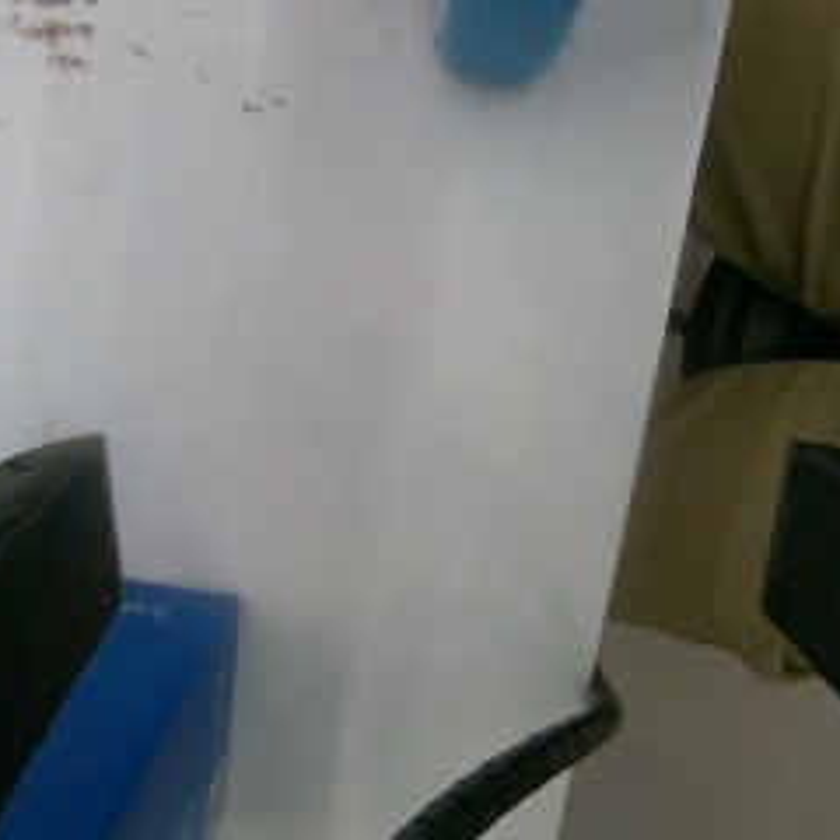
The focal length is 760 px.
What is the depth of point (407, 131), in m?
0.27
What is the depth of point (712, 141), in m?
0.39
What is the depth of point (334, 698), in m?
0.29
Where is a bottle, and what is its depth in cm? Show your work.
Position in the image: (505, 40)
Endpoints: (435, 45), (561, 45)
Size in the image = 561 - 435 = 126 px
Physical size ~ 4.1 cm
Distance from the camera = focal length * physical size / size in the image = 760 * 4.1 / 126 = 24.7 cm
